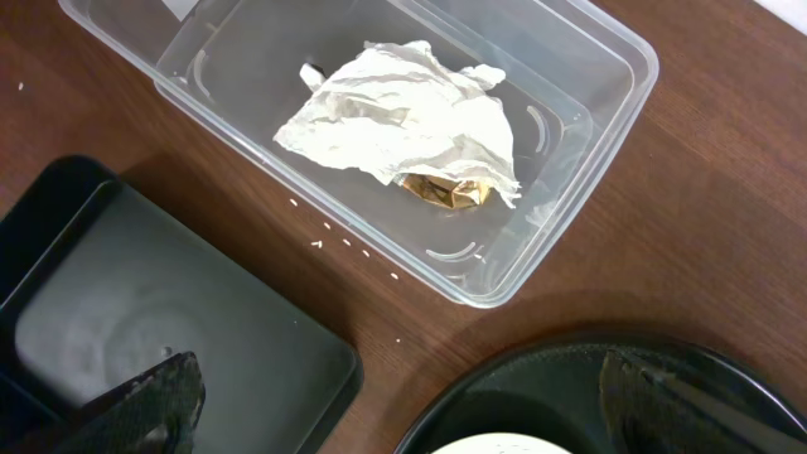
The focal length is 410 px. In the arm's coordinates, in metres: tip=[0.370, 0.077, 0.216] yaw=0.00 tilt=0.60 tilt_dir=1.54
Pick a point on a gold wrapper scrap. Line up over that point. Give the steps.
Gold wrapper scrap: at (452, 194)
Where the gripper would land: (398, 314)
Gap right in the image ~ 0.038 m
Gap up in the image ~ 0.088 m
Image right, in the arm's axes = (cos(yaw), sin(yaw)) = (cos(0.00), sin(0.00)) = (1.000, 0.000)
Image up, in the arm's axes = (-sin(yaw), cos(yaw)) = (0.000, 1.000)
Move = gap right * image right + gap up * image up = 0.038 * (1.000, 0.000) + 0.088 * (0.000, 1.000) = (0.038, 0.088) m
Target = tip + move = (0.370, 0.077) + (0.038, 0.088) = (0.408, 0.165) m
Distance to move = sqrt(0.038**2 + 0.088**2) = 0.096 m
Lined up already (within 0.02 m)? 0.096 >= 0.02, so no
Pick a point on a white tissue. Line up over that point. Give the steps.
White tissue: at (401, 117)
Where the gripper would land: (398, 314)
Gap right in the image ~ 0.001 m
Gap up in the image ~ 0.141 m
Image right, in the arm's axes = (cos(yaw), sin(yaw)) = (cos(0.00), sin(0.00)) = (1.000, 0.000)
Image up, in the arm's axes = (-sin(yaw), cos(yaw)) = (0.000, 1.000)
Move = gap right * image right + gap up * image up = 0.001 * (1.000, 0.000) + 0.141 * (0.000, 1.000) = (0.001, 0.141) m
Target = tip + move = (0.370, 0.077) + (0.001, 0.141) = (0.371, 0.218) m
Distance to move = sqrt(0.001**2 + 0.141**2) = 0.141 m
Lined up already (within 0.02 m)? 0.141 >= 0.02, so no
